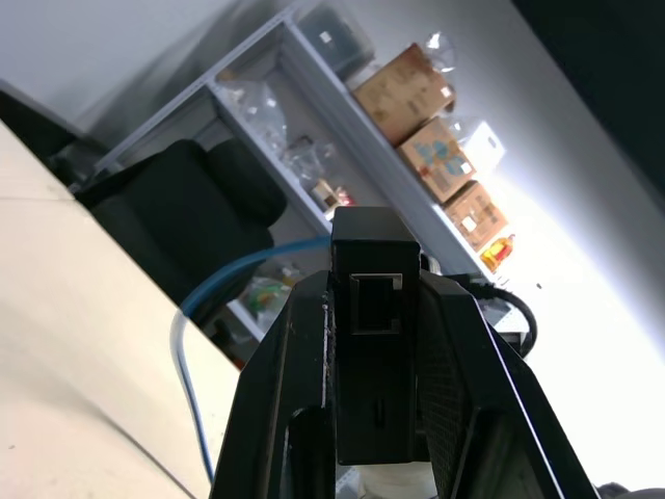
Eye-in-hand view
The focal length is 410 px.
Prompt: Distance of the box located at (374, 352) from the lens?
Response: 9.4 cm.

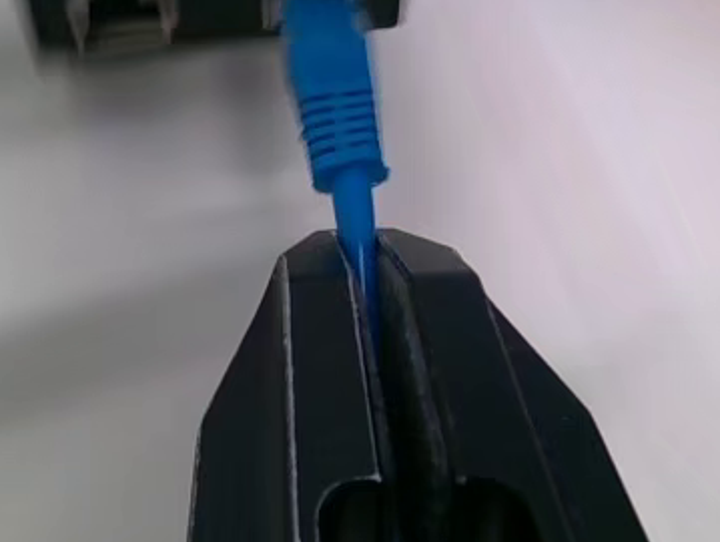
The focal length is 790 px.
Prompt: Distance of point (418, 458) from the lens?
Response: 6.7 cm.

